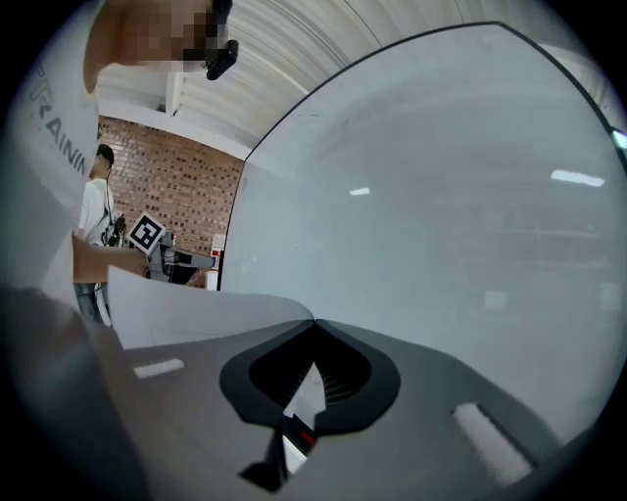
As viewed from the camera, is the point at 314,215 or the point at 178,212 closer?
the point at 314,215

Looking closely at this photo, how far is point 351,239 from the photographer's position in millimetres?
197

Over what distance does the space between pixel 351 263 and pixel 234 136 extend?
2406 millimetres

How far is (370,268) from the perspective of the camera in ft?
0.561

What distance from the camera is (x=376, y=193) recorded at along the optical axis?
0.178 metres

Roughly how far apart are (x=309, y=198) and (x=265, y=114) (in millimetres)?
1837

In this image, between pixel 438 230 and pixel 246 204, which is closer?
pixel 438 230

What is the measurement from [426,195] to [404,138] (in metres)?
0.092

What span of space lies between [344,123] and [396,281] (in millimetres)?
295

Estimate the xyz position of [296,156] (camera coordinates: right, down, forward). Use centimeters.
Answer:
(-4.6, -23.6, 33.9)

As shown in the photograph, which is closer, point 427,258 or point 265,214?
point 427,258

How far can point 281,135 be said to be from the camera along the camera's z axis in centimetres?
44.3

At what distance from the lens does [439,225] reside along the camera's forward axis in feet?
0.399

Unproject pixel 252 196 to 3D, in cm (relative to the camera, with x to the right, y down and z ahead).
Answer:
(-23.7, -20.0, 52.3)

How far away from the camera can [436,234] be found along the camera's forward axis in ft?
0.404

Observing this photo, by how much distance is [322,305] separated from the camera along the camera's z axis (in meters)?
0.214

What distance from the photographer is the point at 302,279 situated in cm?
25.6
